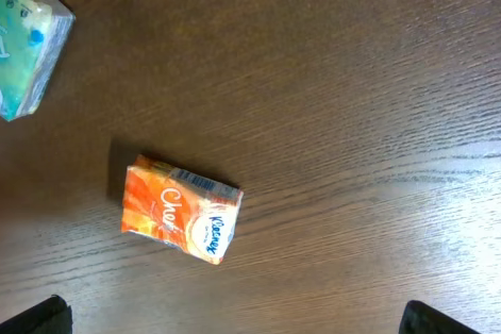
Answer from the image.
Operator question: is the Kleenex pack seen at (4, 35) on the right of the gripper? no
Depth reading at the Kleenex pack seen at (4, 35)? 0.180 meters
I'd like to know the vertical offset, gripper frame, from my fingers' line to the Kleenex pack seen at (4, 35). up 0.070 meters
